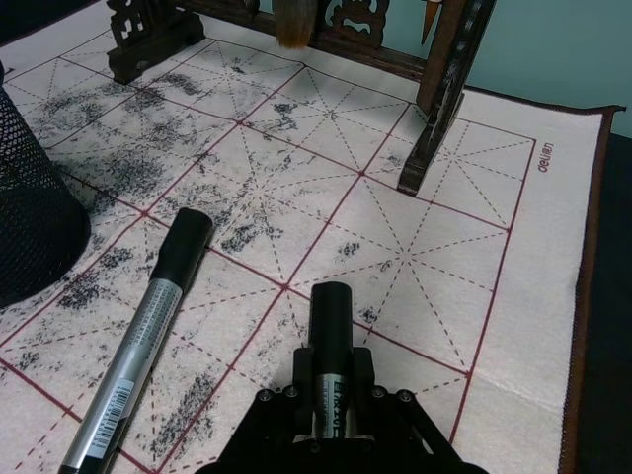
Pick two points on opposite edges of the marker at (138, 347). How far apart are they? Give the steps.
True size ≈ 1.6 cm
Edge pixels: (122, 339), (155, 355)
Size in pixels = √((155 − 122)² + (355 − 339)²) = 37 px
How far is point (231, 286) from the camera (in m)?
0.20
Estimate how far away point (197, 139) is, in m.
0.27
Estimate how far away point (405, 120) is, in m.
0.29
